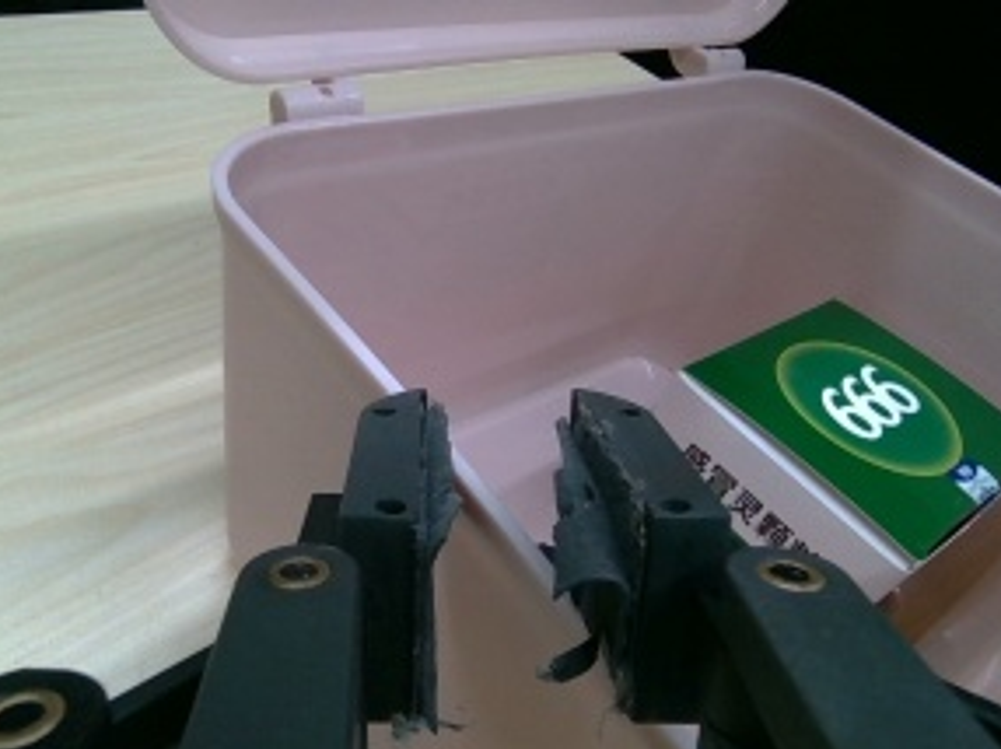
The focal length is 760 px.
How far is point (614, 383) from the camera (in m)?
0.312
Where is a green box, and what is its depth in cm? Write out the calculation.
Pixel: (841, 393)
Edge pixels: (770, 329), (983, 505)
Span in pixels = √((983 − 770)² + (505 − 329)²) = 276 px
Real span ≈ 7.4 cm
Depth = focal length × real span / span in pixels = 760 × 7.4 / 276 = 20.4 cm
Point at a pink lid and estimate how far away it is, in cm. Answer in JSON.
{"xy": [253, 40], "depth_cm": 16.0}
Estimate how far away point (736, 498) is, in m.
0.210
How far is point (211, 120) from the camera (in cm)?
40.8
